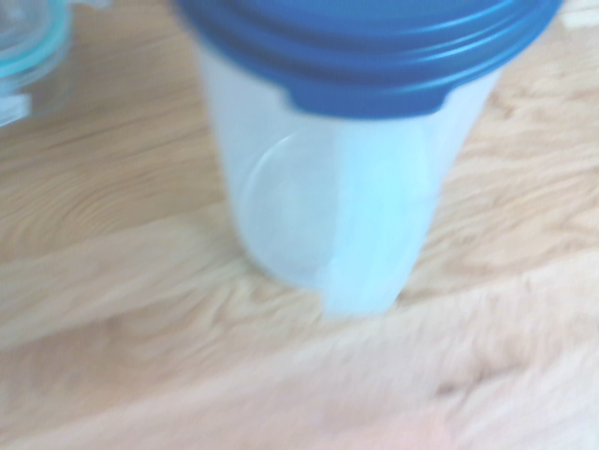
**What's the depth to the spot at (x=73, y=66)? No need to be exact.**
Depth: 400 mm.

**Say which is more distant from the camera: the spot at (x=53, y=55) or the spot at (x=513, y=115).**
I think the spot at (x=513, y=115).

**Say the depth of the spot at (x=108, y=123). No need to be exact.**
Around 382 mm.

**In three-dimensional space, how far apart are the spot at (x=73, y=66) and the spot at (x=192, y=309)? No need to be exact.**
That's roughly 199 mm.

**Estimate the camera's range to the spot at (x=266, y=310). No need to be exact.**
About 332 mm from the camera.

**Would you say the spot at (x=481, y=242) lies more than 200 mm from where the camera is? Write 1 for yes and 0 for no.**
1

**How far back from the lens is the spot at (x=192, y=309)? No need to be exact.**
331 mm, roughly.

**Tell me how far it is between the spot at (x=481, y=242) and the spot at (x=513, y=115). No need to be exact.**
101 mm

